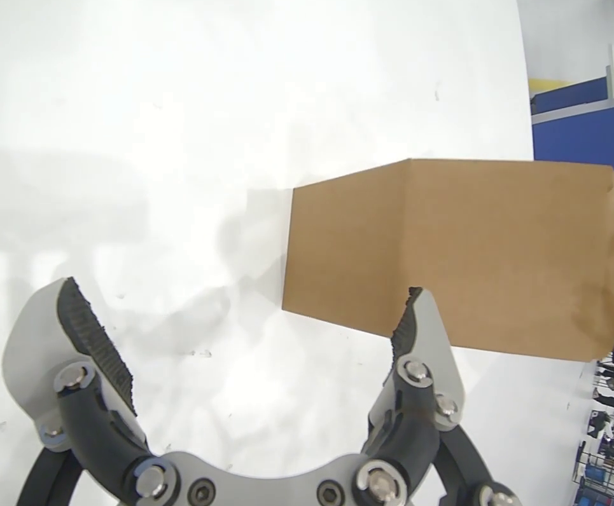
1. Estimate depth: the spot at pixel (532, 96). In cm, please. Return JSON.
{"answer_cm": 264.2}
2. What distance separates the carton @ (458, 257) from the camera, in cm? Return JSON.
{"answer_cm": 13.7}
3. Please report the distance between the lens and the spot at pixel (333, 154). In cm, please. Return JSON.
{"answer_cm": 22.7}
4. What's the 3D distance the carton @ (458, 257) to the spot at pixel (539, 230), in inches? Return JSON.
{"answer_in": 1.3}
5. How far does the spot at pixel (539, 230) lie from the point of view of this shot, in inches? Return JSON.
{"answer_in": 5.2}
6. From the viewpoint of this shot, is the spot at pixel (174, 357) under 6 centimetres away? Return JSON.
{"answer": false}
